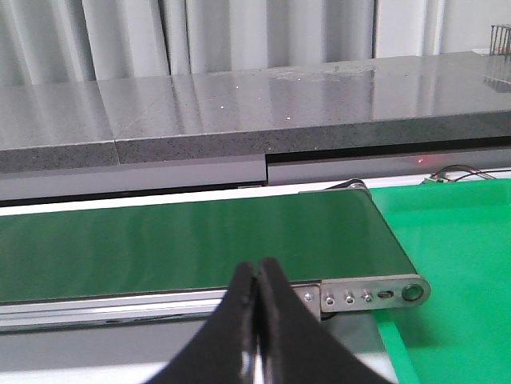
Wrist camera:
The gripper's remaining advance to be level with the green tray at (451, 227) is 32.4 cm.
The left-right offset of the green tray at (451, 227) with respect to the end effector is 22.9 cm right.
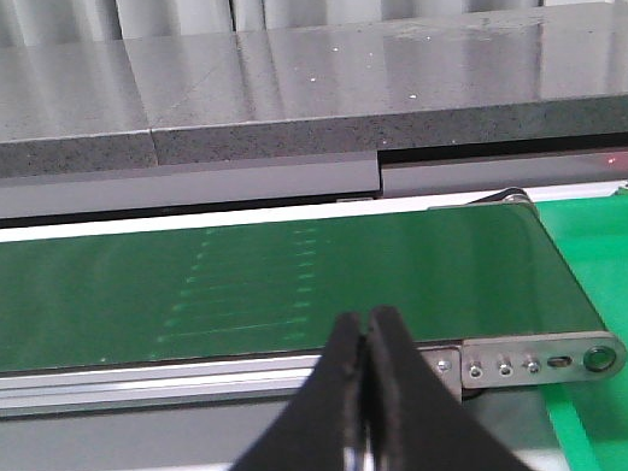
The gripper's remaining advance to be level with the green conveyor belt at (475, 270) is 22.0 cm.
The left-right offset of the green conveyor belt at (475, 270) with respect to the end effector is 6.4 cm right.
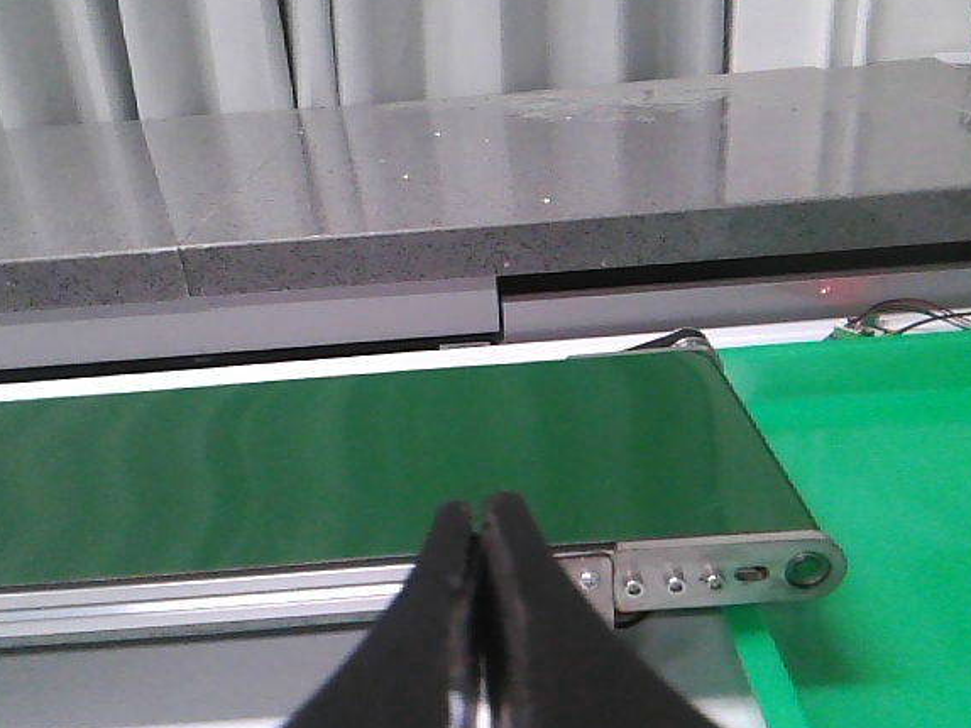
The gripper's remaining advance to be level with the green tray at (892, 430) is 32.4 cm.
The left-right offset of the green tray at (892, 430) with respect to the end effector is 22.9 cm right.
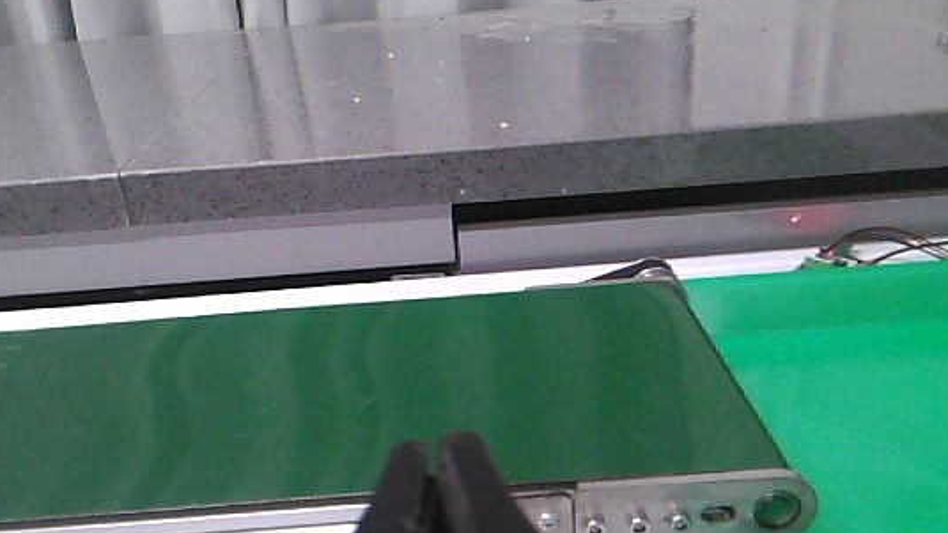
The gripper's remaining advance to be level with the green tray at (867, 367) is 32.3 cm.
The left-right offset of the green tray at (867, 367) with respect to the end effector is 22.8 cm right.
